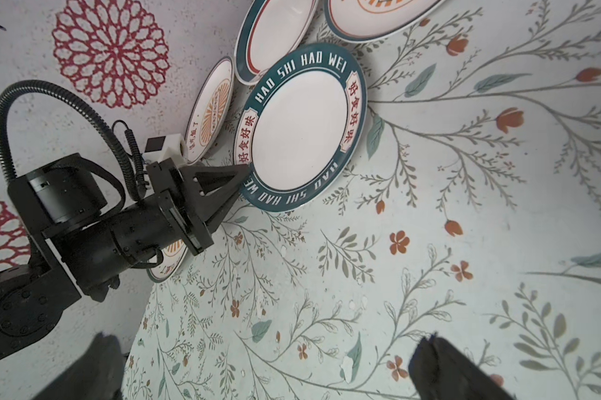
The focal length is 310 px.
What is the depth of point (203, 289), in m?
0.415
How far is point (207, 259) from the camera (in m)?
0.428
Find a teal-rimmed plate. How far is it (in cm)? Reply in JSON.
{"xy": [298, 132], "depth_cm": 35.2}
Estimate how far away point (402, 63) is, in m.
0.278
